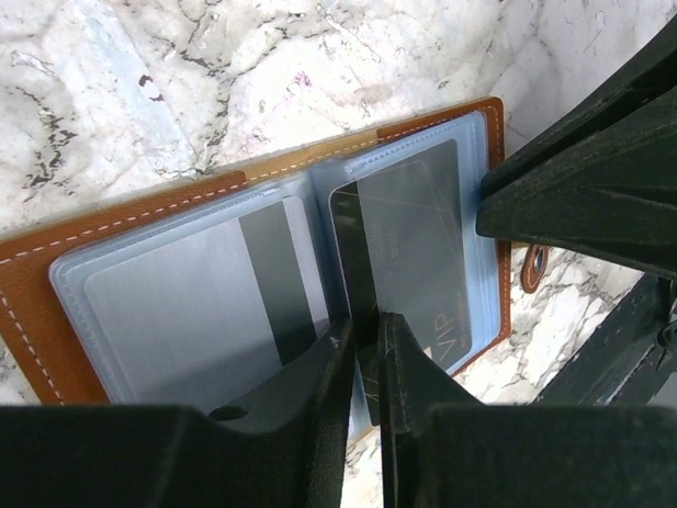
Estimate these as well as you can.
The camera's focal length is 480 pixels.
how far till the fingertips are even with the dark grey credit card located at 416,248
2.1 cm
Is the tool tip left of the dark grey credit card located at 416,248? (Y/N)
Y
